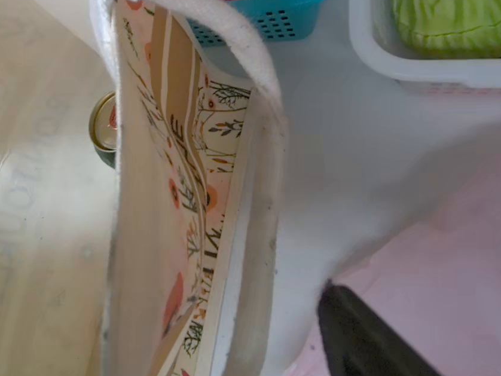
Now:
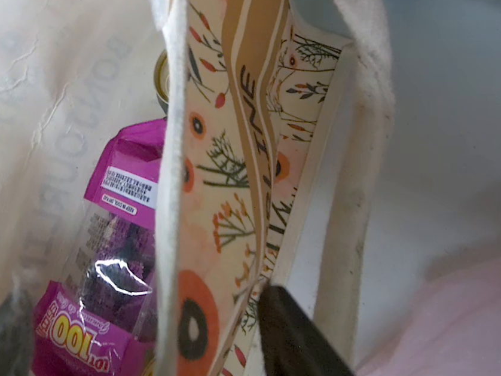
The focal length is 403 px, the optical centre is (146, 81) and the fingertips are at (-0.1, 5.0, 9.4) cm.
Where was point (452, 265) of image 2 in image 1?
[348, 263]
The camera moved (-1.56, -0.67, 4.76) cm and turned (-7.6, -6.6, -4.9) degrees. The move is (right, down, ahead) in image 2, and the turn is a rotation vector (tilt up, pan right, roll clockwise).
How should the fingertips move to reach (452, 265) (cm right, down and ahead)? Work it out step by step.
Same point in image 1: (348, 263)
Lens distortion: small
Without the rotation = (348, 263) rotated by (7.6, 6.6, 4.9) degrees = (382, 230)
Disparity in x = 382 - 452 = -70 px
Pixels from centre = 382 - 146 = 236 px
Depth = (focal length × move right - pixels from centre × move ahead) / disparity = (403 × (-1.56) - 236 × 4.76) / (-70) = (-628.68 - 1123.36) / (-70) = -1752.04 / (-70) = 25.0 cm
Right of the camera ≈ 19.0 cm
Down from the camera ≈ 10.7 cm
Offset = (right, down, depth) - fingertips = (19.0, 10.7, 25.0) - (-0.1, 5.0, 9.4) = (19.1, 5.7, 15.6) cm
Between the fingers? no
